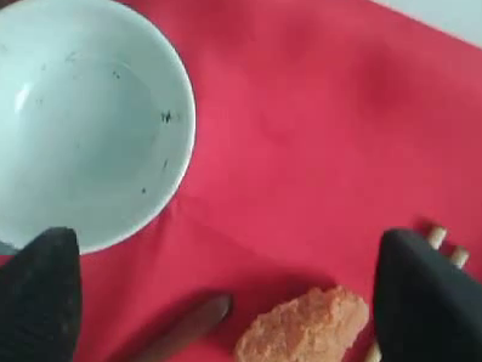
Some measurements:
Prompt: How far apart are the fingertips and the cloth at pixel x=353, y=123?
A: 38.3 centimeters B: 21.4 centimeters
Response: B: 21.4 centimeters

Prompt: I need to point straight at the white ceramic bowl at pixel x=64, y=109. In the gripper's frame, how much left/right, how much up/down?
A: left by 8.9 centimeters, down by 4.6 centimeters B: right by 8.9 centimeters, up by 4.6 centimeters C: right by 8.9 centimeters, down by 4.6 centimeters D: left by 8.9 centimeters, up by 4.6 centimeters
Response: A: left by 8.9 centimeters, down by 4.6 centimeters

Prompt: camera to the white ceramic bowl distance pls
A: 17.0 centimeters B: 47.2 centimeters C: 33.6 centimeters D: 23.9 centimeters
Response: C: 33.6 centimeters

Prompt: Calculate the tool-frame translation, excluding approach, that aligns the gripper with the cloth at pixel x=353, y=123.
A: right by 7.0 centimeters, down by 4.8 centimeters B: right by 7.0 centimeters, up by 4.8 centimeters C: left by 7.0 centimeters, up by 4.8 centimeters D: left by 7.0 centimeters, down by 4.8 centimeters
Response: A: right by 7.0 centimeters, down by 4.8 centimeters

